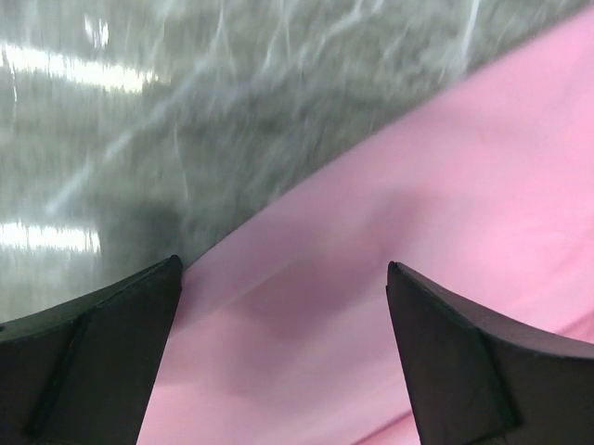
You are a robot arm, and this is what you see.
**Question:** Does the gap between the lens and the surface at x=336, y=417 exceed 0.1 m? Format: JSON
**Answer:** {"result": true}

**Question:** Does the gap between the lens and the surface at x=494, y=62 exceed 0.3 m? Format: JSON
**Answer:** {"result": false}

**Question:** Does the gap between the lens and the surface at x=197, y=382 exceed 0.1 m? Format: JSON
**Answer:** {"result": true}

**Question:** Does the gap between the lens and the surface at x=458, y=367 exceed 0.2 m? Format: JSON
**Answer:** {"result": false}

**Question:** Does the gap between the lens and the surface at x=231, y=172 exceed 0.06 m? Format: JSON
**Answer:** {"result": true}

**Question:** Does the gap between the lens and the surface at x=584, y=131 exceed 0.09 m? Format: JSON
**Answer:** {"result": true}

